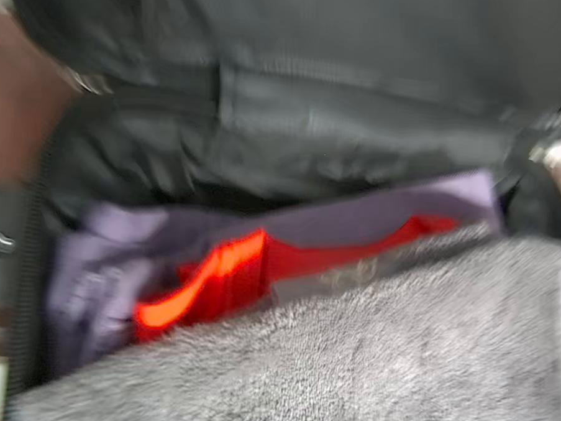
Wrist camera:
- Which has the larger depth value, point (227, 121) or point (254, 412)? Return JSON.
- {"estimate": "point (227, 121)"}
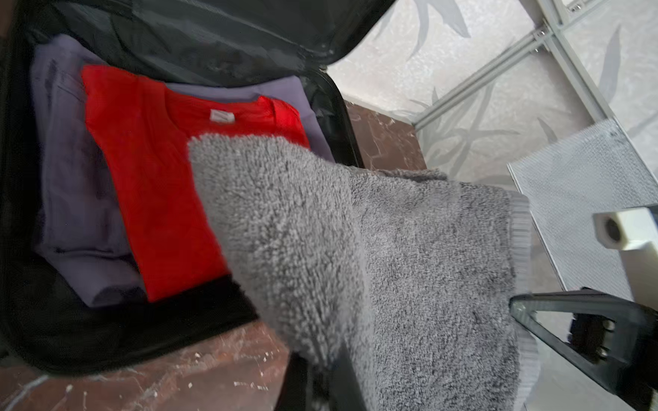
- Which has the larger depth value, point (491, 5) or point (164, 137)? Return JSON.
- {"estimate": "point (491, 5)"}
